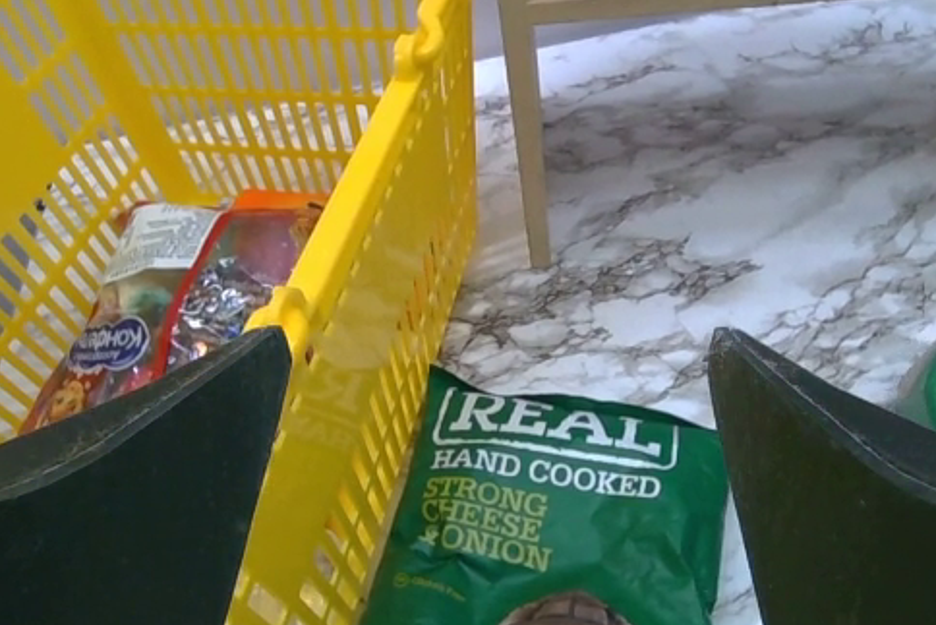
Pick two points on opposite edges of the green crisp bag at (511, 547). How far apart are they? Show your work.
Real span ~ 16.8 cm
Endpoints: (389, 538), (718, 564)
Apparent span = sqrt((718 - 389)**2 + (564 - 538)**2) = 330 px
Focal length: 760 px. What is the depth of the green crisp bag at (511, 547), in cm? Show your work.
Distance = focal length * real span / apparent span = 760 * 16.8 / 330 = 38.7 cm
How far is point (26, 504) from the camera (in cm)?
7.3
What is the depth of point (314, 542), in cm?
31.6
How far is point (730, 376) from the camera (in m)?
0.137
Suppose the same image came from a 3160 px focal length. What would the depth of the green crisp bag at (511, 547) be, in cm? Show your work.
Distance = focal length * real span / apparent span = 3160 * 16.8 / 330 = 160.9 cm
